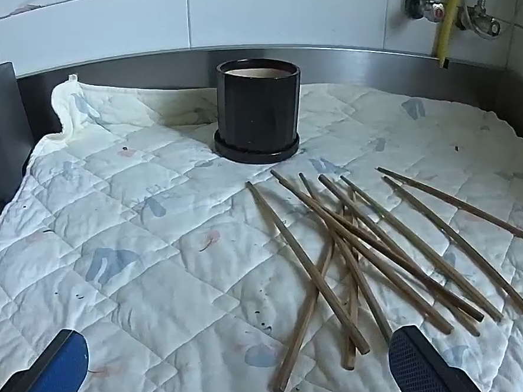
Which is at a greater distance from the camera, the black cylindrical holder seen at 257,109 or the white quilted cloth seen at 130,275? Looks like the black cylindrical holder.
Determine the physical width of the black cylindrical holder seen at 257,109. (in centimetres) About 10.0 cm across.
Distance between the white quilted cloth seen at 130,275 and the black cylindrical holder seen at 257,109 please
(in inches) It comes to 9.4 in.
